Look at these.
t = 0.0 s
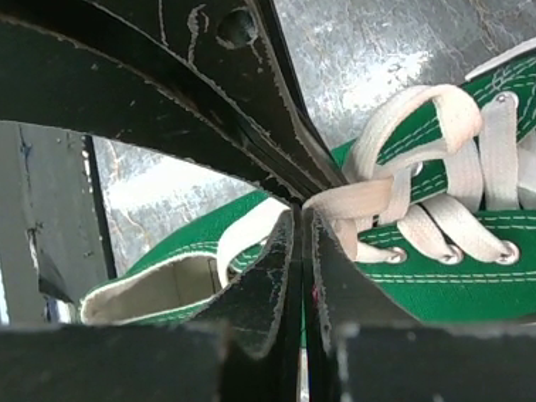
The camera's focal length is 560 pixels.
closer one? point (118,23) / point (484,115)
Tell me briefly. Point (118,23), I think.
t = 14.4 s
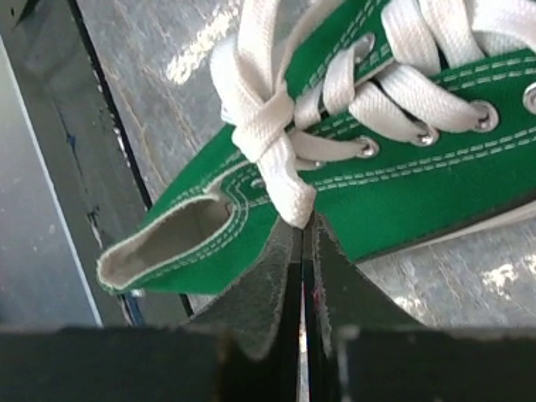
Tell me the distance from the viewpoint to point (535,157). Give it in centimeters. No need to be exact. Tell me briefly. Around 14 cm.
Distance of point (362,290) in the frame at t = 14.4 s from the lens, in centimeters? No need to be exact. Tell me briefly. Looks like 9 cm.
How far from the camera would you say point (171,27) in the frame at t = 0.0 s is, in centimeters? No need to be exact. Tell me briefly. Around 9 cm.
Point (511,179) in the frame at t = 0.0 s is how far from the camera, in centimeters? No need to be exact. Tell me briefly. Looks like 16 cm.
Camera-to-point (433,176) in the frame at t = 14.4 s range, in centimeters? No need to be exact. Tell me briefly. Point (433,176) in the frame at t = 14.4 s sits about 16 cm away.
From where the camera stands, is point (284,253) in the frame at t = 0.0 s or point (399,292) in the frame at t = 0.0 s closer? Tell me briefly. Going with point (284,253) in the frame at t = 0.0 s.
